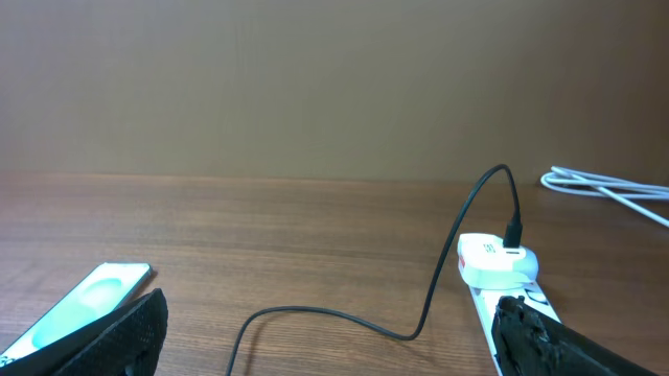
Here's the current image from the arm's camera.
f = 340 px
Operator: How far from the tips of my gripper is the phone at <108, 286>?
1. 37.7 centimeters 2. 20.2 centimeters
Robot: 1
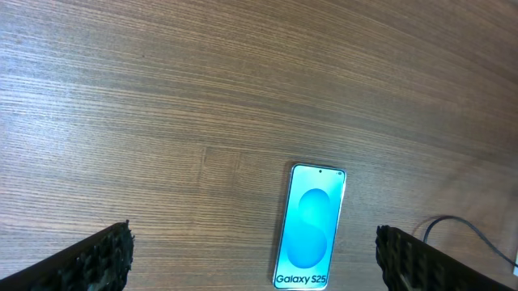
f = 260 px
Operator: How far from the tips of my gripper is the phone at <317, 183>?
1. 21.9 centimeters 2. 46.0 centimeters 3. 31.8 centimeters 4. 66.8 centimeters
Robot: 1
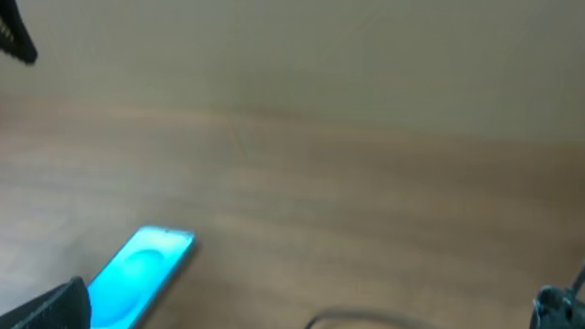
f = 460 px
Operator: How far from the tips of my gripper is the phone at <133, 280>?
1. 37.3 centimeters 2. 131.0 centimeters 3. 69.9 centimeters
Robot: 1
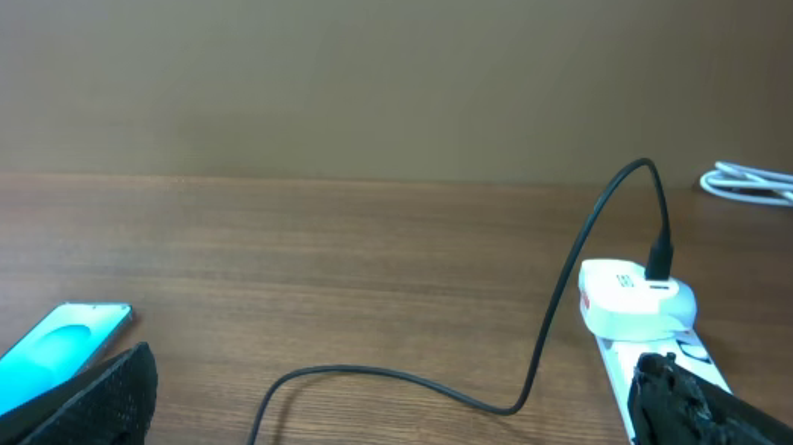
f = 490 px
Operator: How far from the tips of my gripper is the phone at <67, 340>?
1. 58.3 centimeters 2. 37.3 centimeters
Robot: 2
